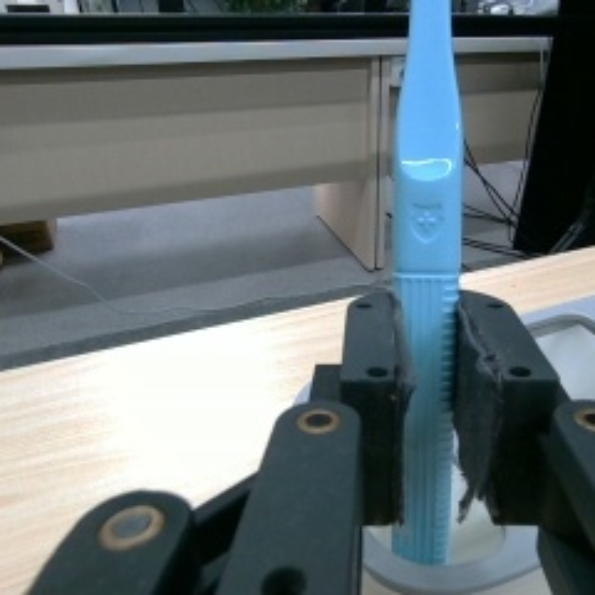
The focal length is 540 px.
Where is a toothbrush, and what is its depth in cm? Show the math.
Pixel: (427, 145)
Edges: (395, 282), (457, 282)
Apparent span = 457 − 395 = 62 px
Real span ≈ 1.1 cm
Distance from the camera = focal length × real span / apparent span = 540 × 1.1 / 62 = 9.6 cm
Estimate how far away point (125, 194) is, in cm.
139.1
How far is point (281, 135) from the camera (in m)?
1.469
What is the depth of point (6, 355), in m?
1.396
